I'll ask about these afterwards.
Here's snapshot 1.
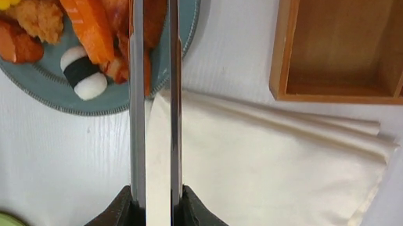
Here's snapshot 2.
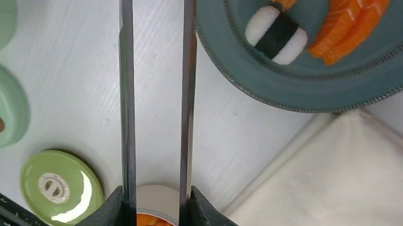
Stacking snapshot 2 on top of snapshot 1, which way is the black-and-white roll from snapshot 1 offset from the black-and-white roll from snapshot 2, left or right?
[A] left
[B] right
A
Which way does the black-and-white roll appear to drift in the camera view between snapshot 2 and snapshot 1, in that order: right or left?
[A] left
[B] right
A
